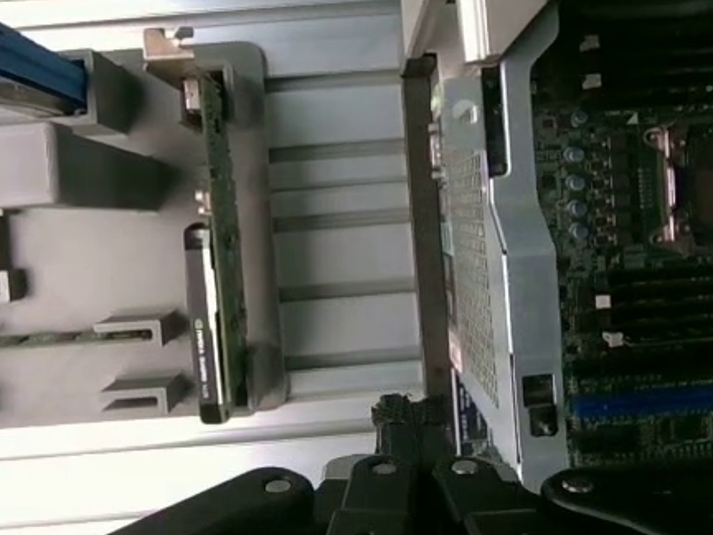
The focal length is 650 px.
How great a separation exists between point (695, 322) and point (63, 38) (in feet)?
1.27

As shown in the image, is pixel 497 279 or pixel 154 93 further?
pixel 154 93

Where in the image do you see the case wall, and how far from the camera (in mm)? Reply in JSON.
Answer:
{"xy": [486, 175], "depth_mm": 217}

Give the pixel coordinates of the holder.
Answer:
(81, 208)

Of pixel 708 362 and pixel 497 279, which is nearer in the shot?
pixel 497 279

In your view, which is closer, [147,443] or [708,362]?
[708,362]

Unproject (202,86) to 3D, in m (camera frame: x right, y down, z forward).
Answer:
(-0.067, -0.079, 0.282)

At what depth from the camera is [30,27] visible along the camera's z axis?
36.5cm

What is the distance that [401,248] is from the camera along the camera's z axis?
0.37 m

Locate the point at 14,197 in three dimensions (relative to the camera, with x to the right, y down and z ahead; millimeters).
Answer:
(-118, -25, 226)

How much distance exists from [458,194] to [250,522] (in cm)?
21.0

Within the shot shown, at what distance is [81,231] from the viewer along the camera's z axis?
0.37 metres

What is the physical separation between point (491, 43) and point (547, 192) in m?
0.16

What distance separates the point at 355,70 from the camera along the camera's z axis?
36.2 centimetres

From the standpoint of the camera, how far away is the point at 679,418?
14.13 inches

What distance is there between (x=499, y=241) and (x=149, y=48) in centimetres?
14.8

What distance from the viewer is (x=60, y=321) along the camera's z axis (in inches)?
14.66

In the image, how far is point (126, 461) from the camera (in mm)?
385

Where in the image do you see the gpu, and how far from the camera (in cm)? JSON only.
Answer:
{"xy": [218, 253], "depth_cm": 29.2}

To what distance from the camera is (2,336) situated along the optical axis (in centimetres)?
37.4
